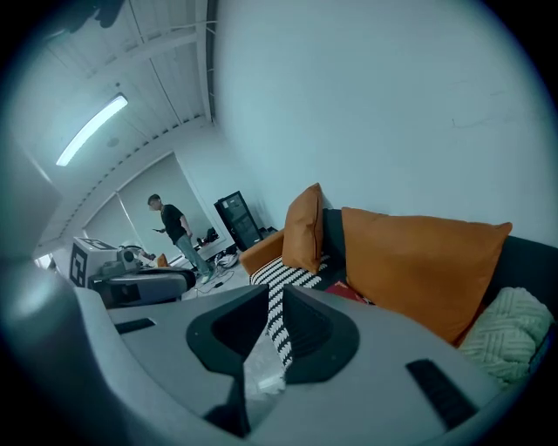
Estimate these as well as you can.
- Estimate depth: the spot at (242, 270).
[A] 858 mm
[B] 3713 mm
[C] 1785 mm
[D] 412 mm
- C
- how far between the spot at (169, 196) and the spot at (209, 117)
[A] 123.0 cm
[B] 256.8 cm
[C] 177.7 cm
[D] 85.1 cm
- C
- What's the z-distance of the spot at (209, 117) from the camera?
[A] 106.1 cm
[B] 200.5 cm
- B
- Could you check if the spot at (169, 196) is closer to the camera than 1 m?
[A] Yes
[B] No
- B
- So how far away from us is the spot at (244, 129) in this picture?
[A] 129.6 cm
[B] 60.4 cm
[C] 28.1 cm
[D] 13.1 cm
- A
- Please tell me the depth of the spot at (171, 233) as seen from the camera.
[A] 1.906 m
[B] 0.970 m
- A
